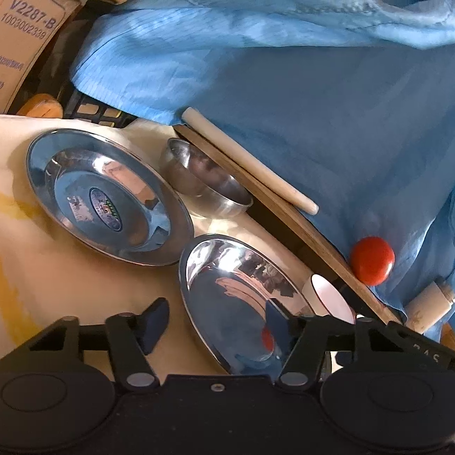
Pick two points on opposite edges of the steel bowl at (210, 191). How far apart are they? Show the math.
Real span ≈ 10.8 cm
Edges: (162, 153), (236, 214)
Span in the image = sqrt((236 - 162)^2 + (214 - 153)^2) = 96 px
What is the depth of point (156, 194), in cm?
24.8
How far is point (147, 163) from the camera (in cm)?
25.9
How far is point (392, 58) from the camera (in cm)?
26.1
